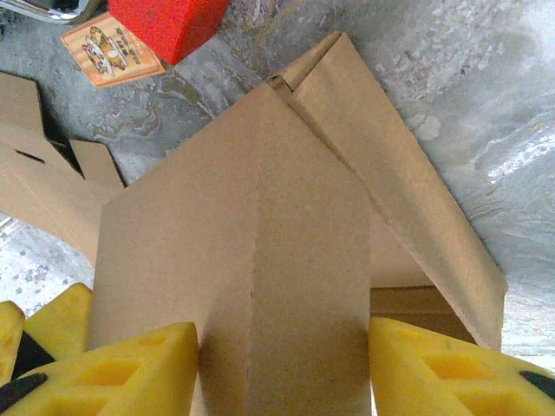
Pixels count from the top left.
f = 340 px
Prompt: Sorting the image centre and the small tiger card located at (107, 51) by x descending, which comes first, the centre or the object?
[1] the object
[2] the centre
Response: [2] the centre

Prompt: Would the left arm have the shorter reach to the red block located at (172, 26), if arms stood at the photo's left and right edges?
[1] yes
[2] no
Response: [1] yes

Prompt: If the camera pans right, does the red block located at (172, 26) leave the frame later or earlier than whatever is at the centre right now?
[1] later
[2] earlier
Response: [2] earlier

